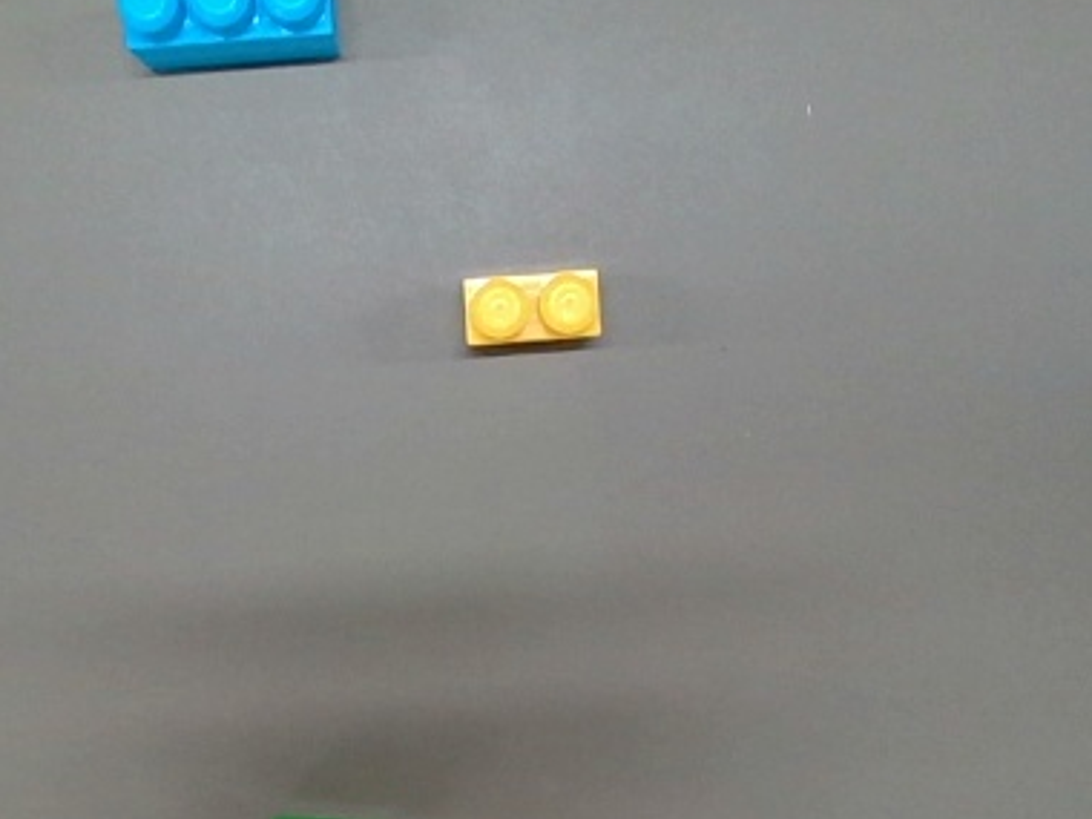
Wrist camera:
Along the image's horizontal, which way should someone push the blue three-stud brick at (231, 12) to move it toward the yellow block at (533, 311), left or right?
right

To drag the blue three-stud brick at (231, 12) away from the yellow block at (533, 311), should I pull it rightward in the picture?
no

